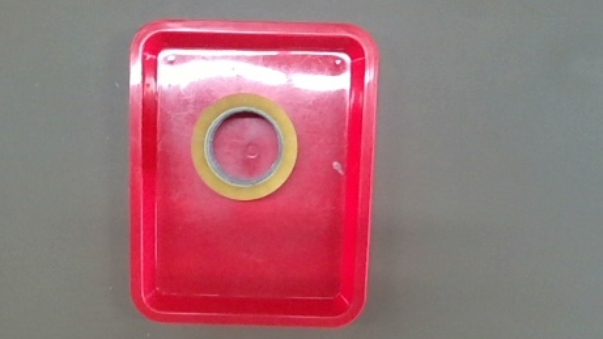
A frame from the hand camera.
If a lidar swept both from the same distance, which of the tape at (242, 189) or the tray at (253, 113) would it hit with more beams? the tray
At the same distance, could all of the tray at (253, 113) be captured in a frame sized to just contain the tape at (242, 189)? no
